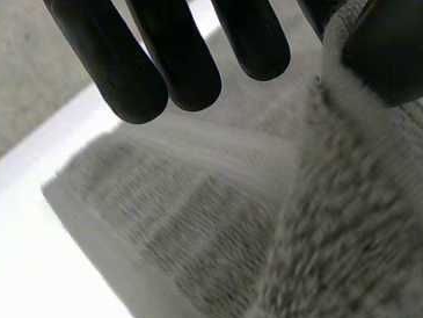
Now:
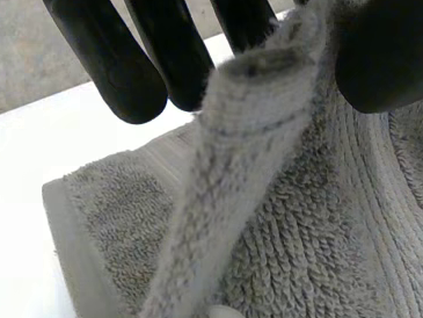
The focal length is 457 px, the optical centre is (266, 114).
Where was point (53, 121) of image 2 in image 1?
[46, 144]
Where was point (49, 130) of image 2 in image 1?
[45, 153]
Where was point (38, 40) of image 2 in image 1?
[8, 80]
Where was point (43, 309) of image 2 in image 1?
[77, 281]
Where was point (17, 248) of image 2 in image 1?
[45, 249]
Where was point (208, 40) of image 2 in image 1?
hidden
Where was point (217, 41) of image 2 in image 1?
hidden
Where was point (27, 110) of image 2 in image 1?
[22, 146]
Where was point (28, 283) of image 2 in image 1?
[60, 269]
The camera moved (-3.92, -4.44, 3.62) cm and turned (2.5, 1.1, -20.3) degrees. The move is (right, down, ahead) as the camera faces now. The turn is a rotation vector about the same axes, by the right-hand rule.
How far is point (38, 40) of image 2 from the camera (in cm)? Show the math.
In image 1: (8, 80)
Lens distortion: small
Corrected for the turn = (8, 80) rotated by (-2.5, -1.1, 20.3) degrees = (23, 10)
Parallax in y = 10 − 40 = -30 px
Pixels from centre = 10 − 114 = -104 px
Depth = (focal length × move down − pixels from centre × move ahead) ÷ parallax = (457 × (-4.44) − (-104) × 3.62) ÷ (-30) = (-2029.08 − (-376.48)) ÷ (-30) = -1652.6 ÷ (-30) = 55.1 cm
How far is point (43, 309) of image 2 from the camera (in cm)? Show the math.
In image 1: (77, 281)
Lens distortion: small
Corrected for the turn = (77, 281) rotated by (-2.5, -1.1, 20.3) degrees = (13, 225)
Parallax in y = 225 − 309 = -84 px
Pixels from centre = 225 − 114 = 111 px
Depth = (focal length × move down − pixels from centre × move ahead) ÷ parallax = (457 × (-4.44) − 111 × 3.62) ÷ (-84) = (-2029.08 − 401.82) ÷ (-84) = -2430.9 ÷ (-84) = 28.9 cm
